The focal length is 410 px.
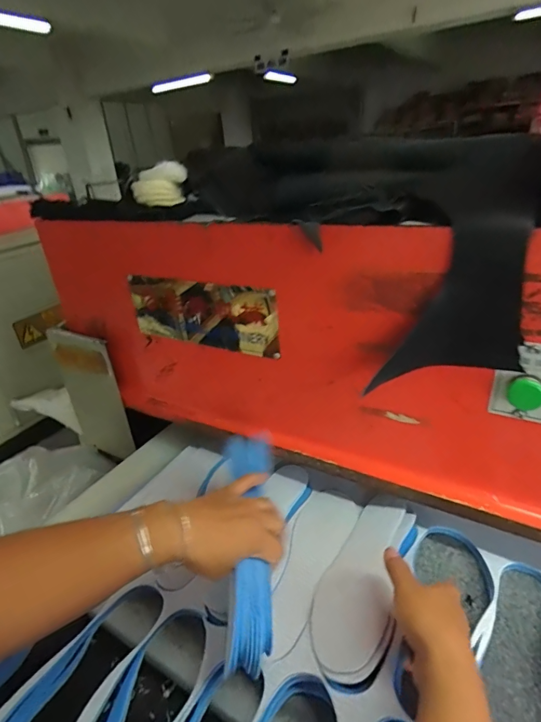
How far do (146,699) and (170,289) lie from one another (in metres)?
0.519

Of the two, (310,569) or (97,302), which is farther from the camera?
(97,302)

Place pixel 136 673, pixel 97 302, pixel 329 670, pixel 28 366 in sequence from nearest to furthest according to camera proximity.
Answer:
pixel 329 670 < pixel 136 673 < pixel 97 302 < pixel 28 366

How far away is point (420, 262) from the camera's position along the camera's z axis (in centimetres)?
42.0

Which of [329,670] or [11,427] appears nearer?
[329,670]

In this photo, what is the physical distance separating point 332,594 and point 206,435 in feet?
1.140

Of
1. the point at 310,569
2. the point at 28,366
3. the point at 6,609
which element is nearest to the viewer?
the point at 6,609

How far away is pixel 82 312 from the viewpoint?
757 mm

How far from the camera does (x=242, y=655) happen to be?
374mm

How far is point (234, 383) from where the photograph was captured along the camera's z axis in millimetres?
641

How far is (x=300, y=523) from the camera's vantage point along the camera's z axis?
1.919 feet

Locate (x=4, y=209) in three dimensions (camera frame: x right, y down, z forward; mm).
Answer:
(-671, -383, 1028)

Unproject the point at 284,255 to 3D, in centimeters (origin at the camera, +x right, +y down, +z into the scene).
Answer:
(1.7, -12.9, 49.5)

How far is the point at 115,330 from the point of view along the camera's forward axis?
76.0cm

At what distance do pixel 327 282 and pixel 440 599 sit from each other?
1.116 ft

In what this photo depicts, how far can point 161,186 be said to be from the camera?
0.606 metres

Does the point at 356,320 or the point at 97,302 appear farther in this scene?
the point at 97,302

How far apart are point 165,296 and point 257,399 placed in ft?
0.718

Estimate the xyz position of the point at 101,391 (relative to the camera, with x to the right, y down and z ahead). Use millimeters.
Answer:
(-472, 85, 1135)

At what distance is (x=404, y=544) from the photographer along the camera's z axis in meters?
0.522

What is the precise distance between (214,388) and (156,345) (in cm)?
13.1

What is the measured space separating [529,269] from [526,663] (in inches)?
15.80

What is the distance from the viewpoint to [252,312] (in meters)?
0.563
